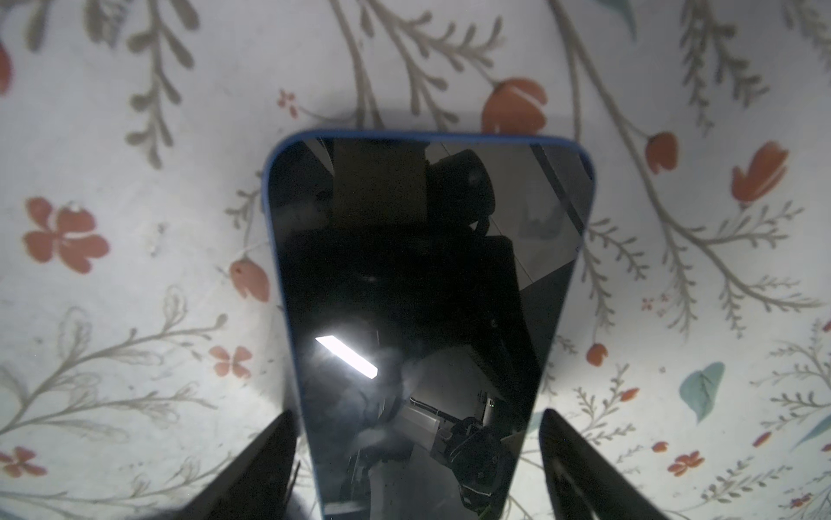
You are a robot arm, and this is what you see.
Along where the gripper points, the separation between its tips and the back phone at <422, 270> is 0.6 centimeters.
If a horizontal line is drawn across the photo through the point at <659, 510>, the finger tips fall above it.
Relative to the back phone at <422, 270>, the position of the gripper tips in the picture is lower.
